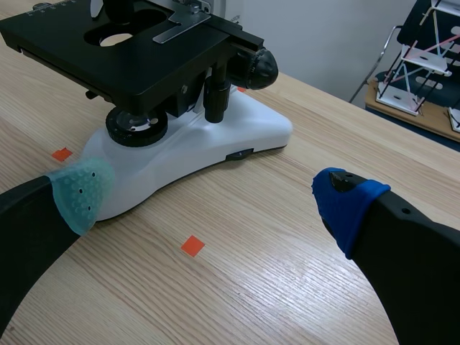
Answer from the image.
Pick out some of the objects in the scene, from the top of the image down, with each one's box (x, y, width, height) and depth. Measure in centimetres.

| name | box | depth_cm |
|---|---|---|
| white rack model | [376, 0, 84, 116] | 106.0 |
| orange tape square | [52, 147, 21, 15] | 36.5 |
| orange tape square | [181, 236, 24, 21] | 31.3 |

